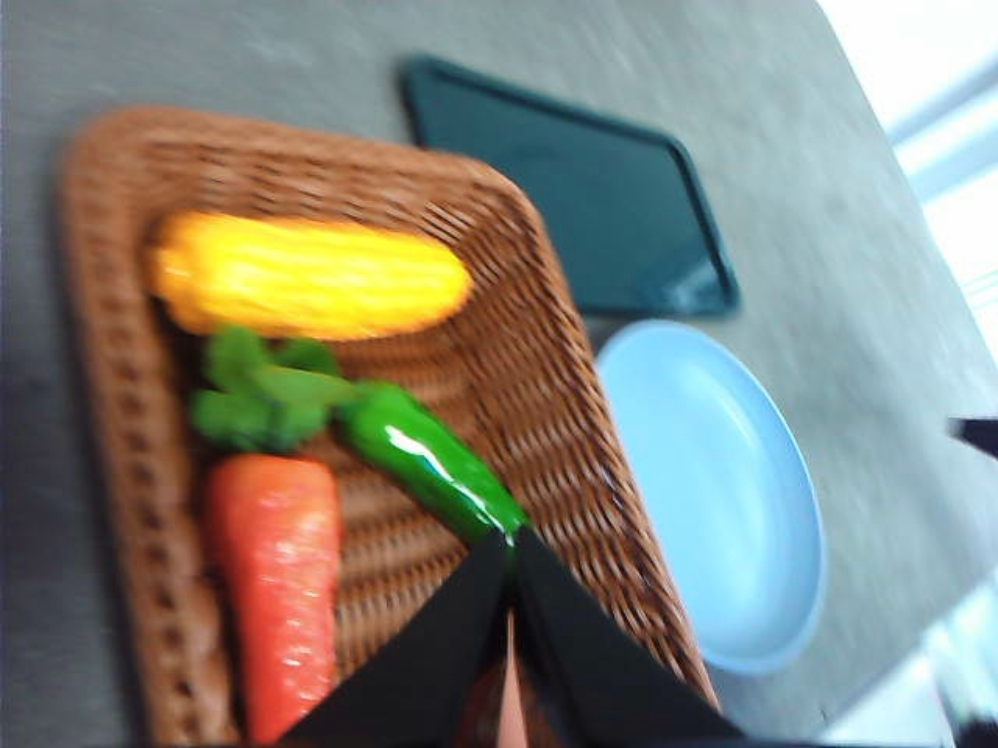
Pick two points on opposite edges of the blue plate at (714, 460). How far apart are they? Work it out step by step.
Real size ≈ 20.8 cm
Edges: (664, 322), (790, 658)
Size in the image = √((790 − 664)² + (658 − 322)²) = 359 px
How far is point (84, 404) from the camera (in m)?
0.250
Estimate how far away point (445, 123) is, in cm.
42.1
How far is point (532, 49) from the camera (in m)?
0.521
